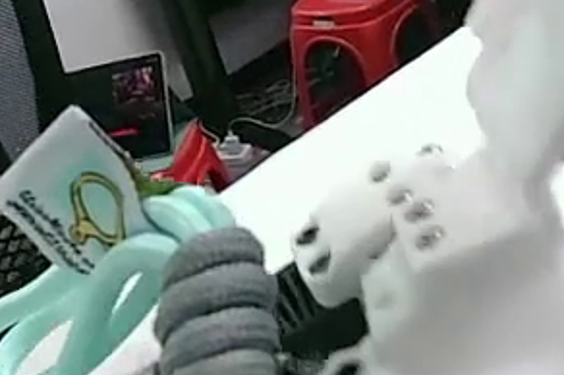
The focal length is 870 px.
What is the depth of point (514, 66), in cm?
14.5
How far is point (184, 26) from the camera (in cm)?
239.8
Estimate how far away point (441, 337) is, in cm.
13.3
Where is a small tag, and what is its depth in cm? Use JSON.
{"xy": [70, 194], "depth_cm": 15.7}
